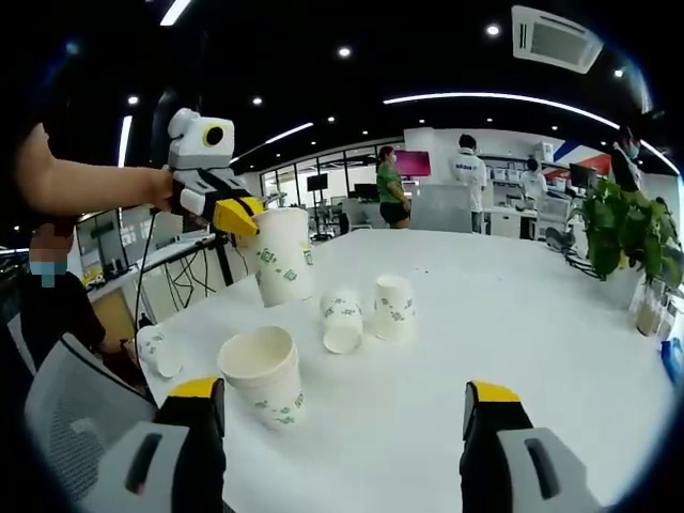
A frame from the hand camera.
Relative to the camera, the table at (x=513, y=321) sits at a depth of 31.0 cm.
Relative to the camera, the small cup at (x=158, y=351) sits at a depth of 32.2 cm.
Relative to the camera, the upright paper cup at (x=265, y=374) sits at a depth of 15.4 cm.
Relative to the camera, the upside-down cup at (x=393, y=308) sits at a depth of 31.2 cm.
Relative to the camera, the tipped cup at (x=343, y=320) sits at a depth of 29.7 cm.
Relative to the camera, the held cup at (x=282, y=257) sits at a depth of 19.3 cm.
